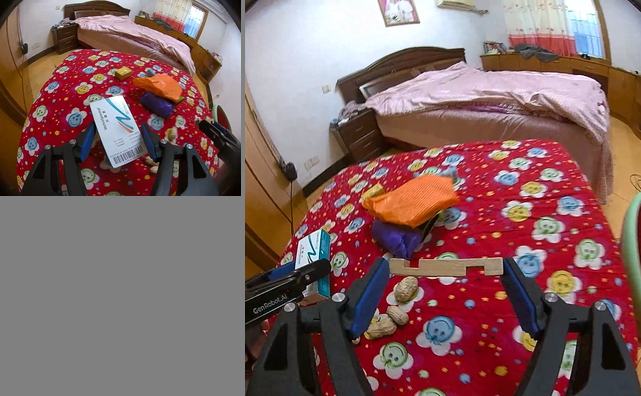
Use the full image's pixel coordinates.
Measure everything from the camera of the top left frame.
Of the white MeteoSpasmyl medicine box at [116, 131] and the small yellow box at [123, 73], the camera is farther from the small yellow box.
